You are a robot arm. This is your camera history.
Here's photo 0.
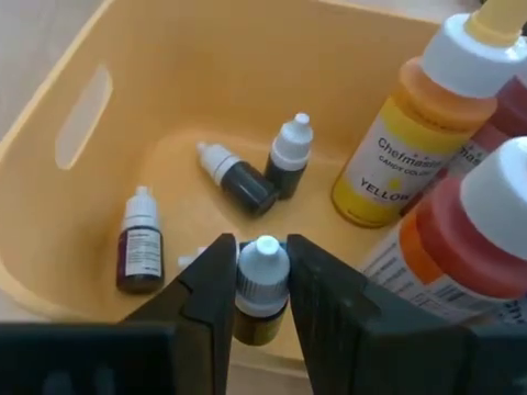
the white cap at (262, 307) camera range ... 9.7 centimeters.
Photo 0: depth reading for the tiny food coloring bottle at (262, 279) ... 9.3 centimeters.
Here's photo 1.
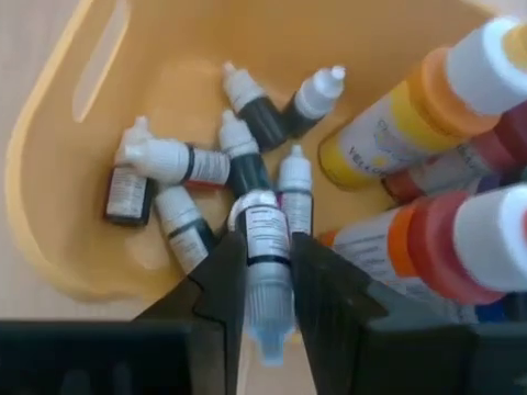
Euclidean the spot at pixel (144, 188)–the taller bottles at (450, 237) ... 11.0 centimeters.
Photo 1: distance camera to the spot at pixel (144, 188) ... 14.3 centimeters.
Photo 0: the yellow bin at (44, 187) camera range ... 10.1 centimeters.
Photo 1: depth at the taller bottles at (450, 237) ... 10.9 centimeters.
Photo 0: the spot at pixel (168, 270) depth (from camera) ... 15.2 centimeters.
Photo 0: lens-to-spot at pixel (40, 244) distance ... 9.8 centimeters.
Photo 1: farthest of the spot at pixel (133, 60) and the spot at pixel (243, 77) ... The spot at pixel (243, 77).
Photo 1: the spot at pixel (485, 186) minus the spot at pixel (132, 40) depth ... 2.2 centimeters.
